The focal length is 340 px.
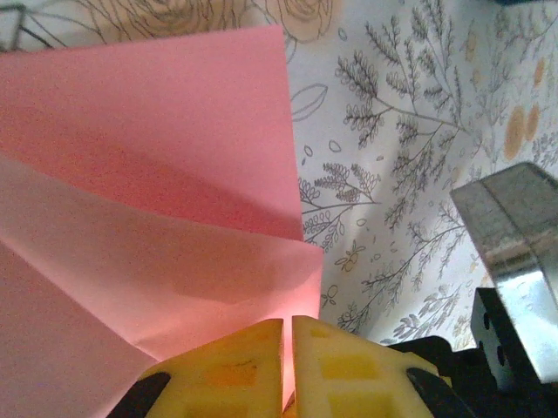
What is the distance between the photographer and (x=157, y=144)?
3.07 inches

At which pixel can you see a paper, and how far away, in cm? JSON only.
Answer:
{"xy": [157, 174], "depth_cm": 8.0}

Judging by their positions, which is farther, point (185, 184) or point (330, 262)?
point (330, 262)

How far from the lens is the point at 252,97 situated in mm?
92

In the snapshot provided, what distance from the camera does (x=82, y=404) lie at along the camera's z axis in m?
0.076

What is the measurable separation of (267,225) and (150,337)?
0.147 ft

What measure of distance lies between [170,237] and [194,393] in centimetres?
3.3

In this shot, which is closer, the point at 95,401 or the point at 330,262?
the point at 95,401

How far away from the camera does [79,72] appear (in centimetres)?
6.5

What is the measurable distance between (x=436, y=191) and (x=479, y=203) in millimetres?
100

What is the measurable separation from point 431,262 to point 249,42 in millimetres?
161

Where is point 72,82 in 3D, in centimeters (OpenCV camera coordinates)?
(-4.0, -2.5, 6.5)

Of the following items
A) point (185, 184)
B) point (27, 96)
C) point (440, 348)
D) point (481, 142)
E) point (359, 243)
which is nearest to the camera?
point (27, 96)

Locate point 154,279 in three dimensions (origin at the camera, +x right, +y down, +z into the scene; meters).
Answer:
(-0.029, 0.016, 0.077)

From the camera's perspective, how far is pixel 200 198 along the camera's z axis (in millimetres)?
89

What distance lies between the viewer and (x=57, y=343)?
0.071 meters

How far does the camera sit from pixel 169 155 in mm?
80

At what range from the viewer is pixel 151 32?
2.91 inches
